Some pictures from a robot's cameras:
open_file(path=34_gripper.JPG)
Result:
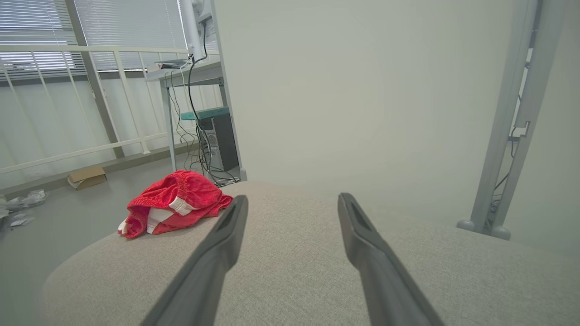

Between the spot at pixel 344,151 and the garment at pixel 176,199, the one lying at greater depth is the spot at pixel 344,151.
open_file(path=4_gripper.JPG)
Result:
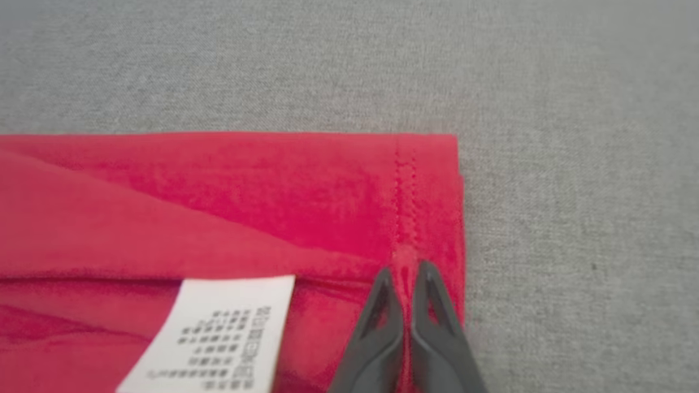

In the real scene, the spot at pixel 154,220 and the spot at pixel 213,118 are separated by 53 millimetres, point to point.
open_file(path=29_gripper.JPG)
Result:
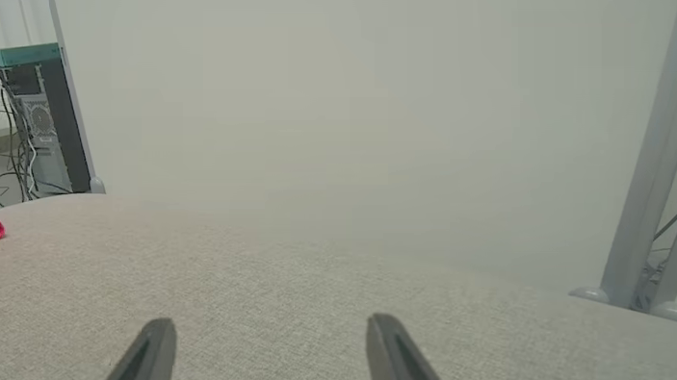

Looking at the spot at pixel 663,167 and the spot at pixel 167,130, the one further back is the spot at pixel 167,130.
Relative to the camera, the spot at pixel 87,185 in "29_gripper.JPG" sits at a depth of 1599 millimetres.
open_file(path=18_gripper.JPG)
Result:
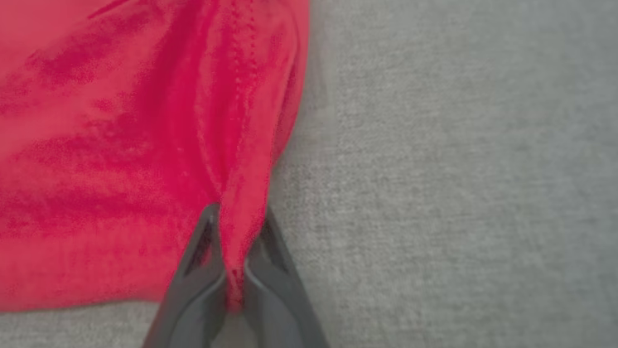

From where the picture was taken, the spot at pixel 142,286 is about 90 millimetres away.
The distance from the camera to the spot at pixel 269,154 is 95 millimetres.
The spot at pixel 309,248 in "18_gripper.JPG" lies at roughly 93 millimetres from the camera.
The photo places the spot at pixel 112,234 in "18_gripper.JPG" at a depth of 95 millimetres.
